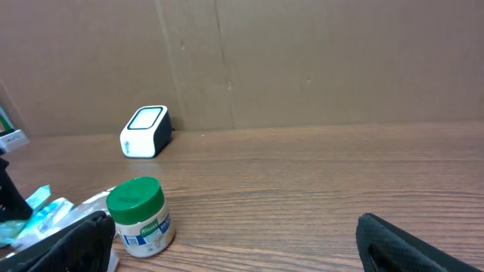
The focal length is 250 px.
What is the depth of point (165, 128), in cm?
61.3
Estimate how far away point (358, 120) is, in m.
0.590
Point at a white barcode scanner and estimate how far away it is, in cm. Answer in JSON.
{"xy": [145, 136], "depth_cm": 55.6}
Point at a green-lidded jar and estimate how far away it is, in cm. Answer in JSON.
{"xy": [134, 201], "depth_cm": 29.0}
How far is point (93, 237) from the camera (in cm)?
8.2
